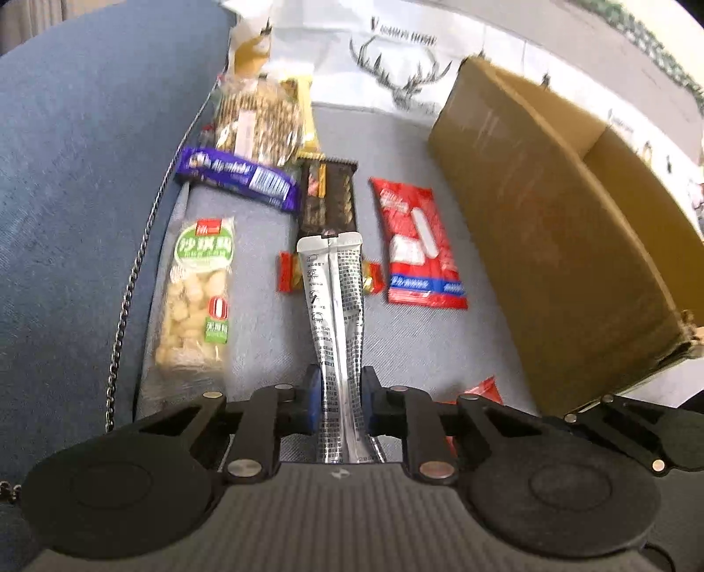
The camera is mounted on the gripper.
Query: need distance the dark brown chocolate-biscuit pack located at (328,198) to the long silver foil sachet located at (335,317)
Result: 12.4 centimeters
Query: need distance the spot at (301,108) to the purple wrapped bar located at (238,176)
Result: 11.0 centimeters
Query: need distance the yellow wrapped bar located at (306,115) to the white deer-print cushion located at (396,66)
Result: 28.7 centimeters
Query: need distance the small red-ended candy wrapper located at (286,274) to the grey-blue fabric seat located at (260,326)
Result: 4.0 centimeters
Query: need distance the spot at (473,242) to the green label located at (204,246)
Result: 22.6 centimeters
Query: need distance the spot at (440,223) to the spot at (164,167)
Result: 23.3 centimeters
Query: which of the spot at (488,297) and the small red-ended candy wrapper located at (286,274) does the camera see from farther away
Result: The spot at (488,297)
